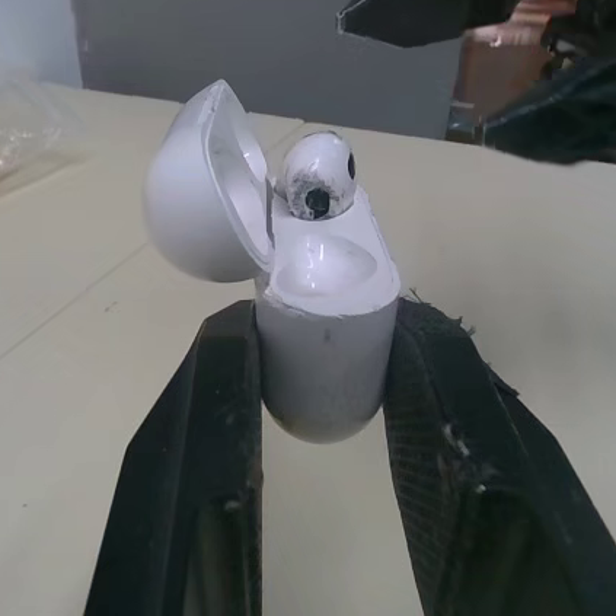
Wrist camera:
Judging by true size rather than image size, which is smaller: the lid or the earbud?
The earbud
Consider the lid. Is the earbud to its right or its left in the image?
Right
